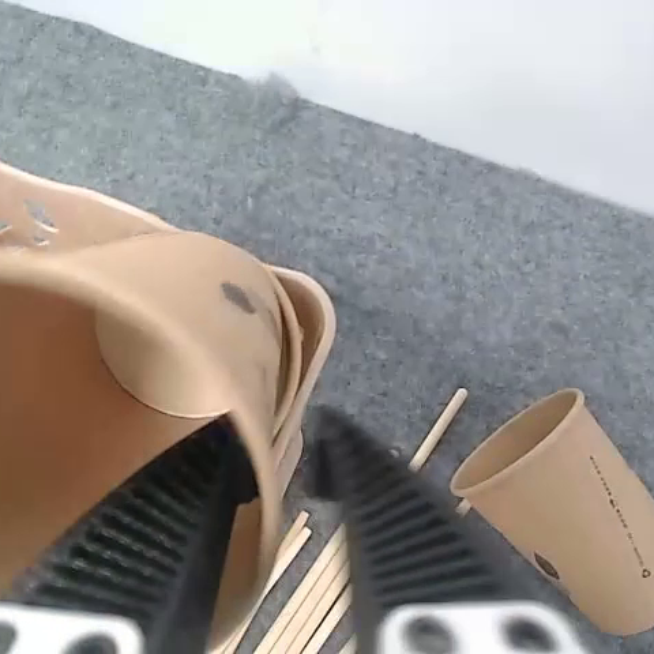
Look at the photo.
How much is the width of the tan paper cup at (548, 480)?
57 mm.
